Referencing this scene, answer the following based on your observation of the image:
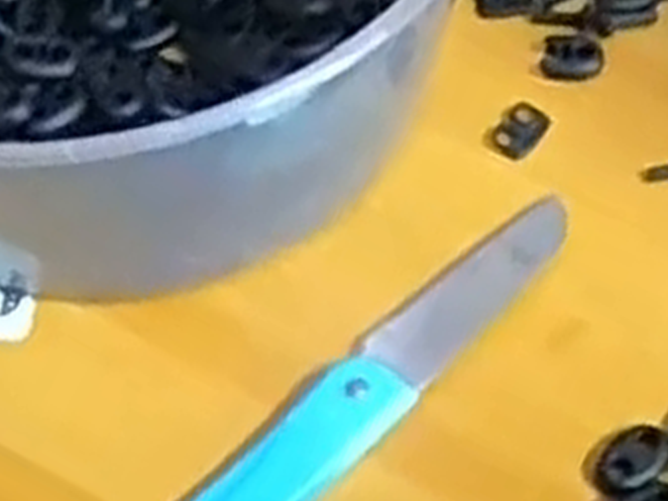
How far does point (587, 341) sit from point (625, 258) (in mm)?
29

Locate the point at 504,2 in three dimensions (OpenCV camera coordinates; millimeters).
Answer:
(53, -76, 490)

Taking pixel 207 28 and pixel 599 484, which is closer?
pixel 599 484

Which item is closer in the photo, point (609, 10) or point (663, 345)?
point (663, 345)

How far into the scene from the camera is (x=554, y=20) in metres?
0.483

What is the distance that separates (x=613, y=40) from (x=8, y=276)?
19.1 centimetres

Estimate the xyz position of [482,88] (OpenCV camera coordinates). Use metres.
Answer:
(0.044, -0.048, 0.470)

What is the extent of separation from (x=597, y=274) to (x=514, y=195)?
0.115ft

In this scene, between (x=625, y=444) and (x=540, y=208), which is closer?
(x=625, y=444)

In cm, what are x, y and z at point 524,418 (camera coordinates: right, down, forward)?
(5.0, 4.4, 41.2)

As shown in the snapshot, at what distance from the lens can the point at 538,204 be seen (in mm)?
446

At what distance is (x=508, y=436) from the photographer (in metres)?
0.409

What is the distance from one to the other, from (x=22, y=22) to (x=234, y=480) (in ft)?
0.534

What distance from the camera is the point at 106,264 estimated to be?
43.6cm

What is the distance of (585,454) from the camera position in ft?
1.331

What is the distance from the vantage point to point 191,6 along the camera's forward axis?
0.481m

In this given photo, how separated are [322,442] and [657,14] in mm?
177

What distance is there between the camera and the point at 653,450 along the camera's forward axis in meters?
0.399

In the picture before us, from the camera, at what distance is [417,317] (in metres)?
0.428

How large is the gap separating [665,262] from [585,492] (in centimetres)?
7.2

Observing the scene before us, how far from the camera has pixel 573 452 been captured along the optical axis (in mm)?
407
